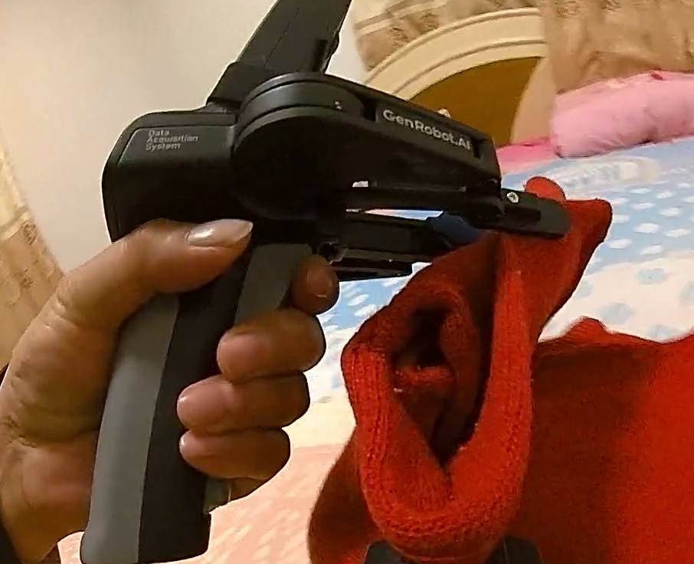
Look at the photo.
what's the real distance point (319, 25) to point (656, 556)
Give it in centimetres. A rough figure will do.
22 cm
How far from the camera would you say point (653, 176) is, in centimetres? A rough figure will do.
66 cm
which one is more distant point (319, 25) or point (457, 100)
point (457, 100)
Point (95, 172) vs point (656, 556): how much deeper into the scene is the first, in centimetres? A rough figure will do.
175 cm
